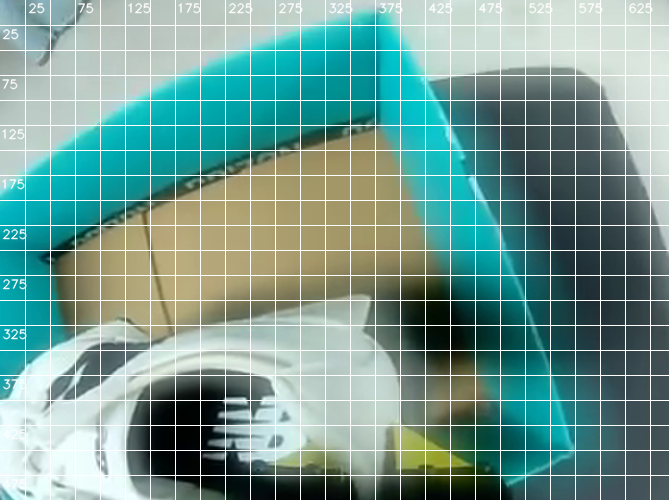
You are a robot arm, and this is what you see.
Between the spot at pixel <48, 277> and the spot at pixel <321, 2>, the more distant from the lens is the spot at pixel <321, 2>.
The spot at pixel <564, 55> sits 37.8 cm from the camera.
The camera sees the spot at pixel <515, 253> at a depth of 33.0 cm.
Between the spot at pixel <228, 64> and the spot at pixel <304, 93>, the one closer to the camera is the spot at pixel <228, 64>.
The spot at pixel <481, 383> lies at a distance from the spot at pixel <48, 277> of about 46.1 cm.
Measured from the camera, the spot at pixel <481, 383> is 31.1 cm away.
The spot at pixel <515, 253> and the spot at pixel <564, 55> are 26.9 cm apart.
